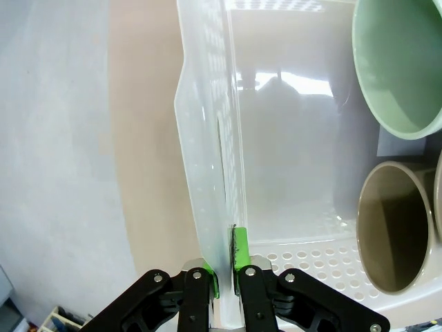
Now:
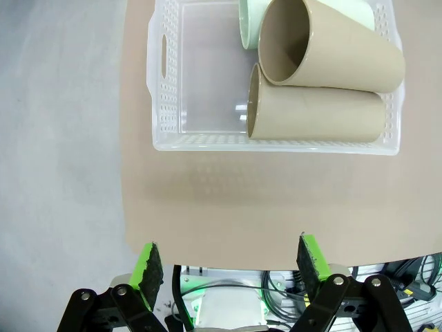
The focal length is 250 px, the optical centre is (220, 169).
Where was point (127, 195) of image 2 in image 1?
[139, 264]
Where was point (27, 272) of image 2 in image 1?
[46, 244]
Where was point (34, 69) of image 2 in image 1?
[42, 38]
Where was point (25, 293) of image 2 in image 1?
[44, 263]
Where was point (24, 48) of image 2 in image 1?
[30, 17]
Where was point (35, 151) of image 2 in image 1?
[48, 124]
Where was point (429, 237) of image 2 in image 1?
out of view
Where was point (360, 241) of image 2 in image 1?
[407, 313]
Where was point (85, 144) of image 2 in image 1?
[101, 117]
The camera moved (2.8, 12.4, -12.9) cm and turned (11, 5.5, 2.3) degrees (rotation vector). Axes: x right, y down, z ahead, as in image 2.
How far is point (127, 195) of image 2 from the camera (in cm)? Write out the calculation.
Same point in image 1: (139, 264)
Lens distortion: too large to triangulate
Estimated depth ≈ 35.9 cm
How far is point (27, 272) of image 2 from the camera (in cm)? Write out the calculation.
Same point in image 1: (46, 244)
Lens distortion: too large to triangulate
Estimated depth ≈ 148.8 cm
